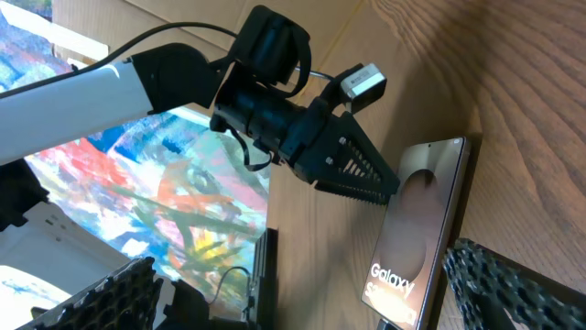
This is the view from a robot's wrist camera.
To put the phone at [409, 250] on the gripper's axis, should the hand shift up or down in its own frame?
down
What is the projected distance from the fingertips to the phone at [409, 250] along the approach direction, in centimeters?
12.4
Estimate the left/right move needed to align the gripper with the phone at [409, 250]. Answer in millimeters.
right by 99
